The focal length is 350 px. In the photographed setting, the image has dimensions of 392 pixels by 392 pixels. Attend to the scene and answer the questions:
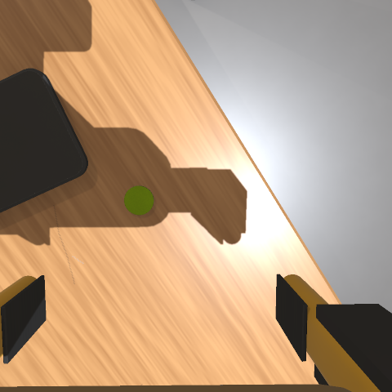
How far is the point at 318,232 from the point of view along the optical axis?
90.1 centimetres

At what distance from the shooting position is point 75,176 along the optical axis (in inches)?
8.48

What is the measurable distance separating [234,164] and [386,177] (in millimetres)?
801

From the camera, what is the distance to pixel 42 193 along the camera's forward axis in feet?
0.735

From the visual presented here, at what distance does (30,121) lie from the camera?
8.22 inches

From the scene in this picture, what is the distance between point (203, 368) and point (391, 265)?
0.846 metres

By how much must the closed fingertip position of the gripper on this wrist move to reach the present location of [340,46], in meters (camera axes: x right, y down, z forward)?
(0.359, -0.399, 0.677)

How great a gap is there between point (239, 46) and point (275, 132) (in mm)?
220

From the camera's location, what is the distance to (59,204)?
0.225m

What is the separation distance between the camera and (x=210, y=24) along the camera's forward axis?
81.5cm

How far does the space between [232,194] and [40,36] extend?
0.154 meters

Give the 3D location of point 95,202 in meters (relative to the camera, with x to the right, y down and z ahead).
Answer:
(-0.066, 0.004, 0.226)

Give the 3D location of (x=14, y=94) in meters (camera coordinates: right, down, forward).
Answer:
(-0.109, -0.061, 0.206)

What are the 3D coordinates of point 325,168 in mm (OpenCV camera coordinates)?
(322, -68, 877)

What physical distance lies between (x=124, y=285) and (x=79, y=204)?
0.063 meters

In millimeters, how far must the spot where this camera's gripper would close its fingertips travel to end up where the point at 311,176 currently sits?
788

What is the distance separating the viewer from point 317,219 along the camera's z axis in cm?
89.6

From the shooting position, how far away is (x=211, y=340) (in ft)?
0.801

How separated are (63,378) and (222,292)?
129mm

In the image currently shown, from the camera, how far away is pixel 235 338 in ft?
0.802
